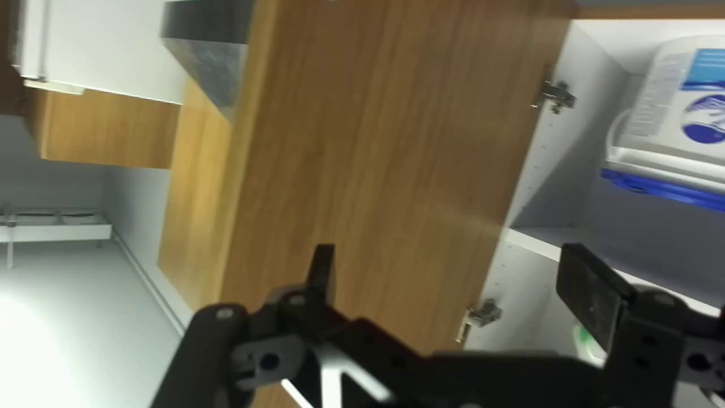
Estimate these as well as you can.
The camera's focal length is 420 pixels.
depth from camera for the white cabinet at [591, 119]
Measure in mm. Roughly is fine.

Approximately 681 millimetres.

